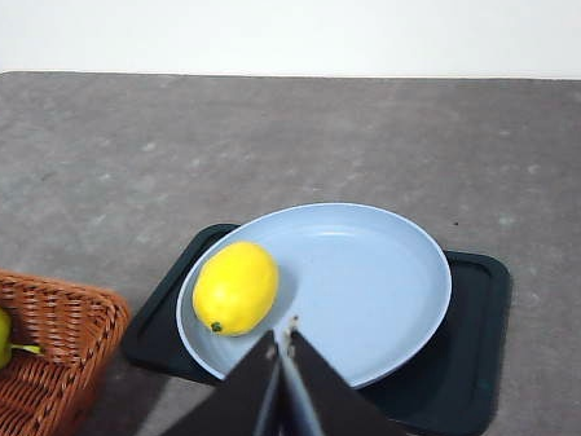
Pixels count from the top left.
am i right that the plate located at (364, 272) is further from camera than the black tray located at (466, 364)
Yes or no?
Yes
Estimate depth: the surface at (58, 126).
78.0 cm
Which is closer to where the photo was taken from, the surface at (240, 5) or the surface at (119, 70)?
The surface at (240, 5)
